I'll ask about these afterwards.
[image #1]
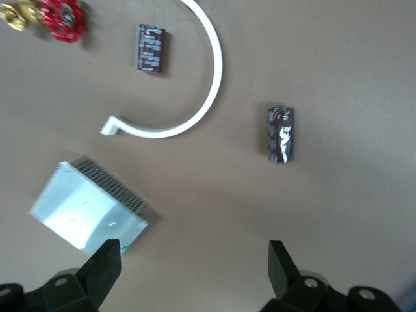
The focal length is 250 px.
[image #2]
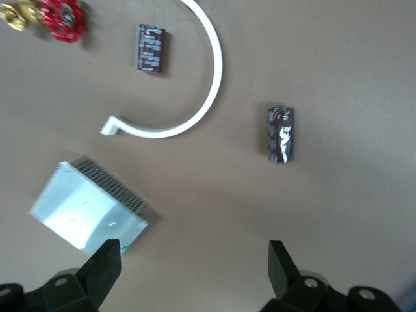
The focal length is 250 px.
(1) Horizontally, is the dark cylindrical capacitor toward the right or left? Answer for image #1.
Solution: right
